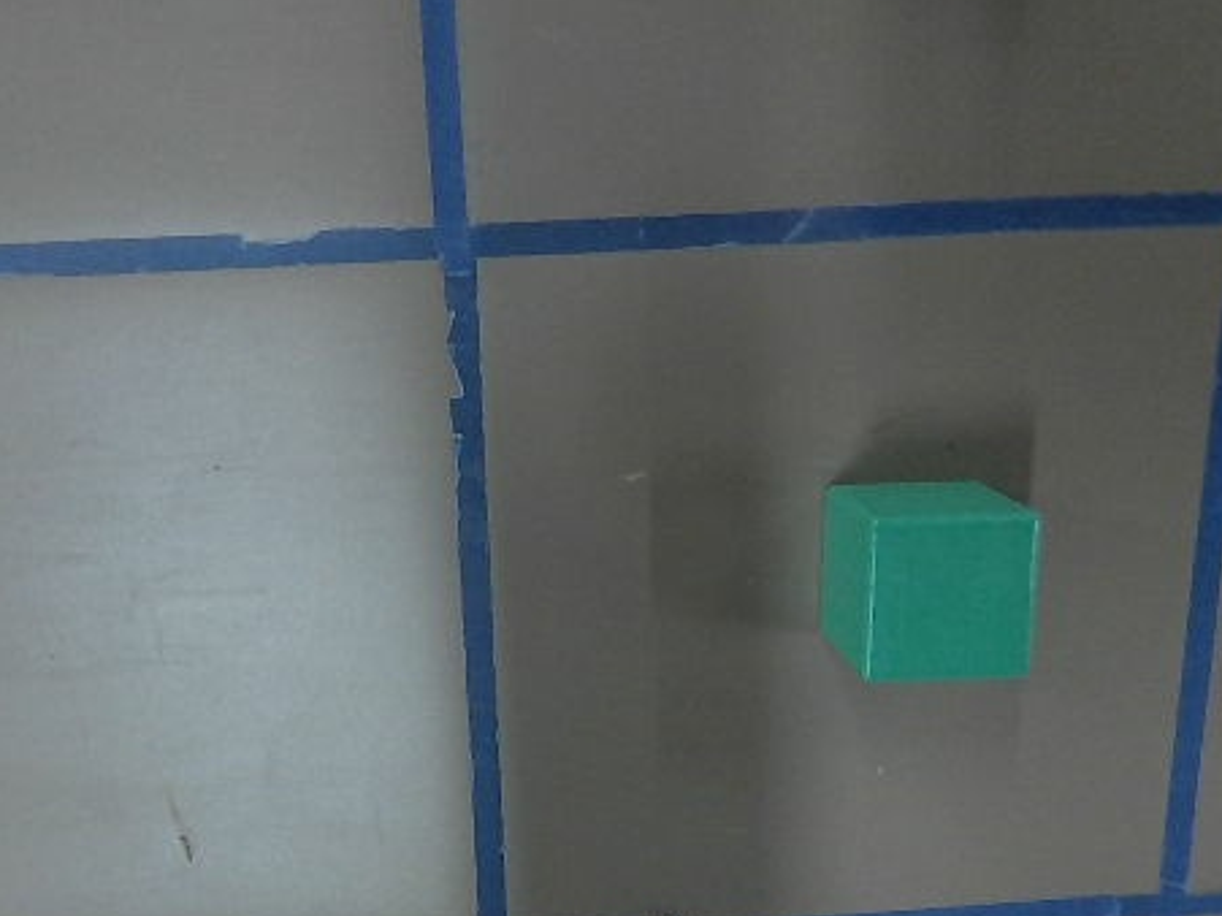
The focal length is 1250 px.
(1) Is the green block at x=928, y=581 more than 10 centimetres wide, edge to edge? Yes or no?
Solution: no
